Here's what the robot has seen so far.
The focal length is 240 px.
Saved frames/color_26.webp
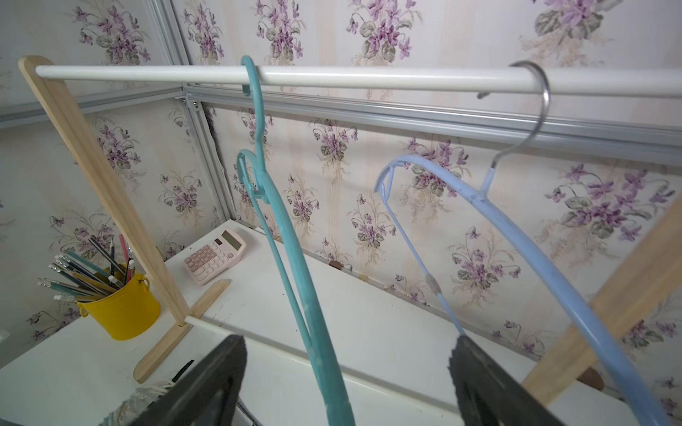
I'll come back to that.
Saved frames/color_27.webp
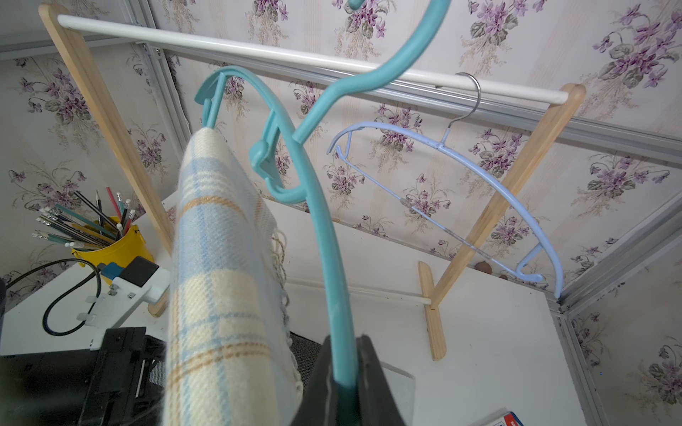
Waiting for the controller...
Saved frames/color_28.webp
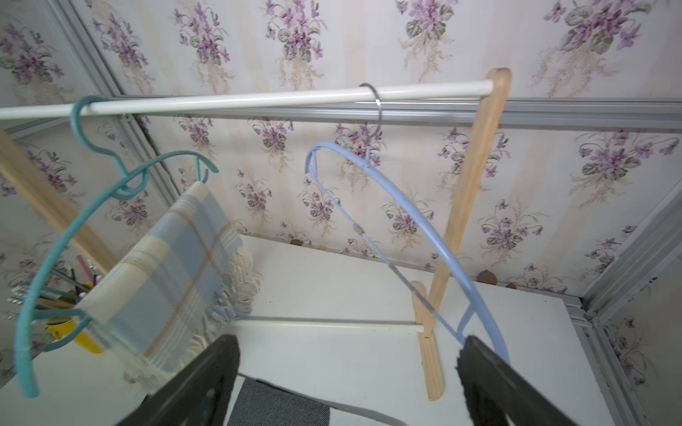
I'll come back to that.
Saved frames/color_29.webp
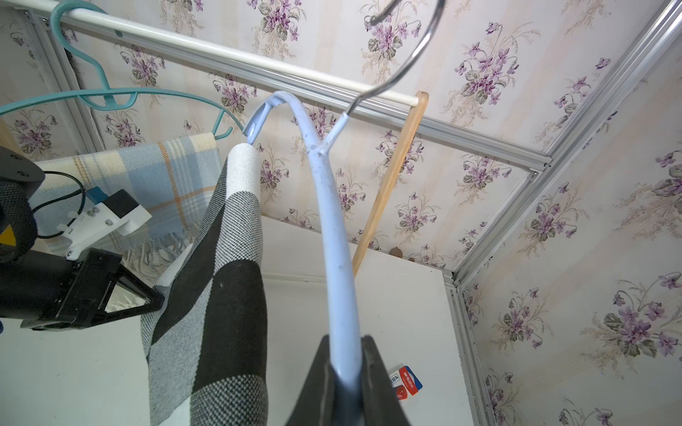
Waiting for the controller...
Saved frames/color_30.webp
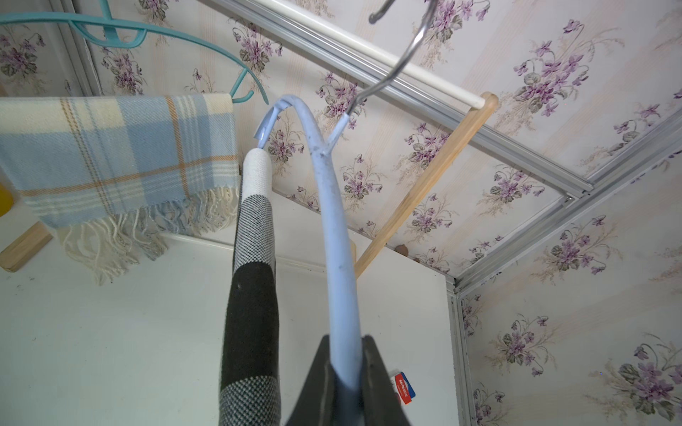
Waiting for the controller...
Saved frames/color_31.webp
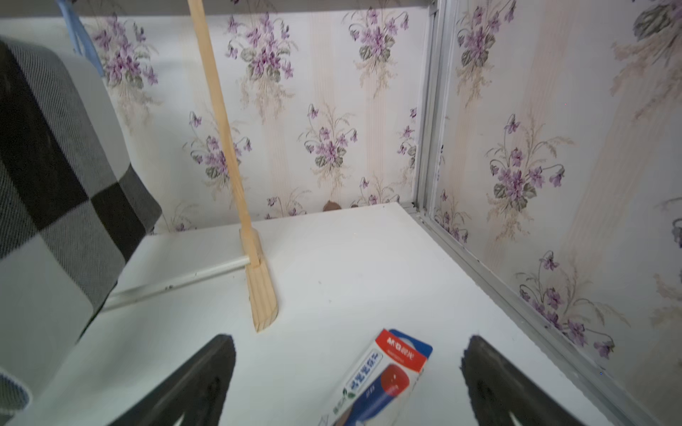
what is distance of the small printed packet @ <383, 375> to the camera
approx. 209mm
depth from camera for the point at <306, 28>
approx. 428mm
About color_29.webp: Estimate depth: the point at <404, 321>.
approx. 603mm
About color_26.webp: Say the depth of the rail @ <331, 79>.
approx. 171mm
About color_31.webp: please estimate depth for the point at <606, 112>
approx. 254mm
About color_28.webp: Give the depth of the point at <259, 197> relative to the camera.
approx. 710mm
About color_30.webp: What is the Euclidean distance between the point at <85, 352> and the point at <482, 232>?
approx. 842mm
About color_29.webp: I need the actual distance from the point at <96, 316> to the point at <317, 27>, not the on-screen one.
approx. 563mm
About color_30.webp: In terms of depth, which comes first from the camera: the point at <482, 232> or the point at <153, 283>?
the point at <153, 283>
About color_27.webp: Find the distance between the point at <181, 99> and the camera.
approx. 715mm
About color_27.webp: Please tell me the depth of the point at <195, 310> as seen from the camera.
approx. 110mm
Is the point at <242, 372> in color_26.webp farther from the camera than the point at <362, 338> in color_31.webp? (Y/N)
N
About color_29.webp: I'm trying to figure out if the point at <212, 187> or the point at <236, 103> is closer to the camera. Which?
the point at <212, 187>
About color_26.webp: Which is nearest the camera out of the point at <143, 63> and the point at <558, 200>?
the point at <558, 200>
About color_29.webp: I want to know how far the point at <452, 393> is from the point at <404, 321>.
approx. 161mm
